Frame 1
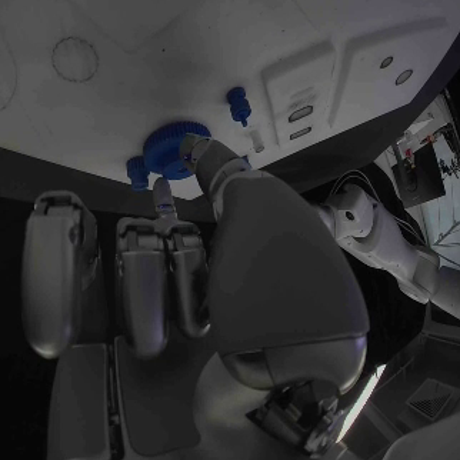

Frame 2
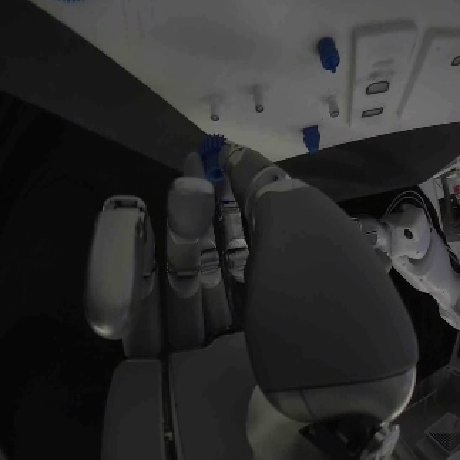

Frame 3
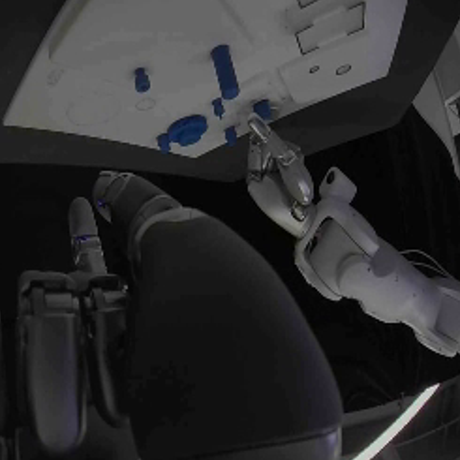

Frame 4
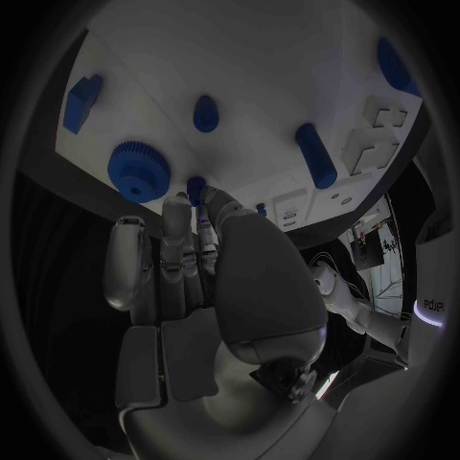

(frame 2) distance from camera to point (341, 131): 21.1 centimetres
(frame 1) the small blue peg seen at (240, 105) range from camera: 11.8 centimetres
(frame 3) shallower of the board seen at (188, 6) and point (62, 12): point (62, 12)
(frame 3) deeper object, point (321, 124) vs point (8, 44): point (321, 124)
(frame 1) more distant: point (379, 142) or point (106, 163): point (379, 142)
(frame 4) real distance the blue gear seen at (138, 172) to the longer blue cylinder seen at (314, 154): 13.3 centimetres
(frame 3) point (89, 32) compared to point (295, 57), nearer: point (89, 32)
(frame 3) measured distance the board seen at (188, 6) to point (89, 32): 7.2 centimetres
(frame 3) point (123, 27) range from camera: 14.6 centimetres
